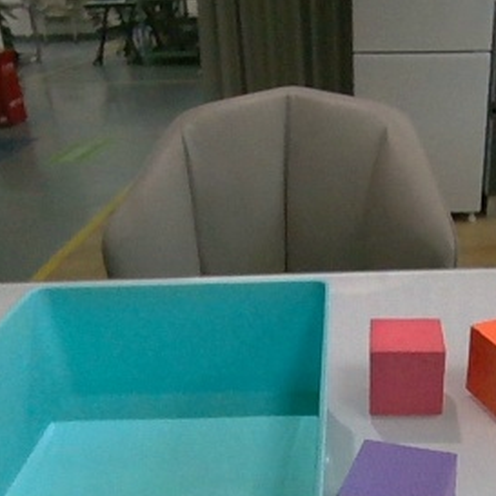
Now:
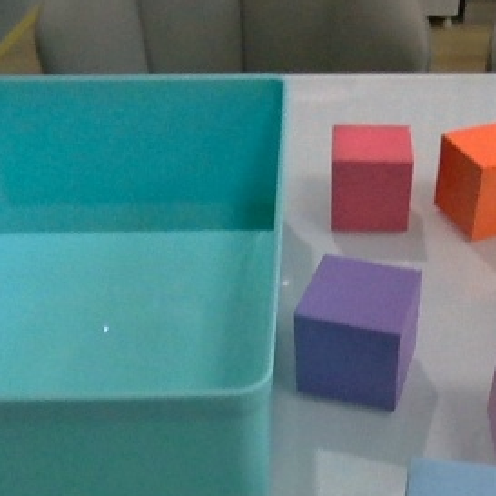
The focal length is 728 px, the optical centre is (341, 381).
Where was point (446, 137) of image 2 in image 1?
[474, 328]
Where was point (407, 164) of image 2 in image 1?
[440, 353]
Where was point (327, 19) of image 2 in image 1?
[362, 224]
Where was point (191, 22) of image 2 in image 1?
[240, 229]
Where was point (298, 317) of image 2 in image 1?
out of view
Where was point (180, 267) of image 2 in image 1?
[228, 452]
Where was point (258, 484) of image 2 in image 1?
out of view
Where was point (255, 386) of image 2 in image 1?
out of view
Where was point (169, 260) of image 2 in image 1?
[218, 445]
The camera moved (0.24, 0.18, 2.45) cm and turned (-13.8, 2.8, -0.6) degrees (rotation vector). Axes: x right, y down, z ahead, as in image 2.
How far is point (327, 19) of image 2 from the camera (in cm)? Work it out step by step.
Match in image 1: (362, 224)
Lens distortion: small
Corrected for the turn = (362, 224) rotated by (13.8, -2.8, 0.6) degrees = (329, 27)
Disparity in y = 27 - 19 = 8 px, too small to triangulate
Depth ≈ 92.0 cm
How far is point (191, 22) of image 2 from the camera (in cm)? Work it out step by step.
Match in image 1: (240, 229)
Lens distortion: small
Corrected for the turn = (240, 229) rotated by (13.8, -2.8, 0.6) degrees = (196, 29)
Disparity in y = 29 - 22 = 7 px, too small to triangulate
Depth ≈ 94.2 cm
